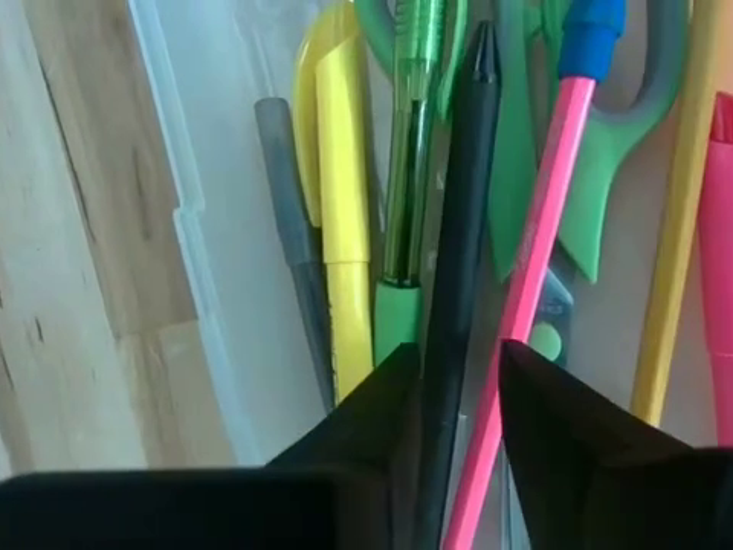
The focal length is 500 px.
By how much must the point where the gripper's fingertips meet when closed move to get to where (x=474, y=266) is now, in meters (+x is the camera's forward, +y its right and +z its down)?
(0.004, 0.005, -0.021)

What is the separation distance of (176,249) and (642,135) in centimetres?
12.4

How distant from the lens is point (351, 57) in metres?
0.118

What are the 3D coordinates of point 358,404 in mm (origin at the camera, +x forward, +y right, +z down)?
(74, -1, 19)

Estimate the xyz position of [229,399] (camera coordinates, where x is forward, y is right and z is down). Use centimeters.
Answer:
(14.3, -3.8, 3.5)

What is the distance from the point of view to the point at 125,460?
0.494ft

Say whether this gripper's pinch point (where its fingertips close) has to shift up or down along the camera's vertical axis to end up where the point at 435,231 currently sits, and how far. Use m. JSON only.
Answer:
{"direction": "up", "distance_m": 0.029}

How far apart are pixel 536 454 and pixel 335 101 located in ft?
0.284

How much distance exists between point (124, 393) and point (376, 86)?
0.368 ft

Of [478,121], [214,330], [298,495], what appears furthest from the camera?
[214,330]

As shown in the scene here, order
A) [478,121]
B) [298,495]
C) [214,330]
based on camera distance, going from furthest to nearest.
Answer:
[214,330] → [478,121] → [298,495]

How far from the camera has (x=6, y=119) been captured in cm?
14.9

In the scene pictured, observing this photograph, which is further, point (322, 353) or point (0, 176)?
point (0, 176)

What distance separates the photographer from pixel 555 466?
6.8 centimetres

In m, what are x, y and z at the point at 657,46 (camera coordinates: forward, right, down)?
(0.107, 0.067, -0.052)

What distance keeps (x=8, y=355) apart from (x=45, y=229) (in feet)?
0.130

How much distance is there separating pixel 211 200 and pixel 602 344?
111 mm

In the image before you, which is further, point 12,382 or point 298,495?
point 12,382

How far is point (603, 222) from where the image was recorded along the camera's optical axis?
118 millimetres

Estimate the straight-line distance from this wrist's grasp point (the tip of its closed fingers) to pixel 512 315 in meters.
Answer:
0.016

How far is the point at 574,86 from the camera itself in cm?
10.0

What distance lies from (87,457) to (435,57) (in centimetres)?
14.8

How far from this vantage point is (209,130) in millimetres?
139

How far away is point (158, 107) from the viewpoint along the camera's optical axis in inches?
5.55

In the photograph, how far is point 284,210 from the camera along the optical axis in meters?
0.127

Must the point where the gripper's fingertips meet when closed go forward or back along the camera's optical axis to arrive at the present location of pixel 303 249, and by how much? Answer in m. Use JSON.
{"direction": "forward", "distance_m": 0.019}

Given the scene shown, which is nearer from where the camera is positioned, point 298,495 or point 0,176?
point 298,495
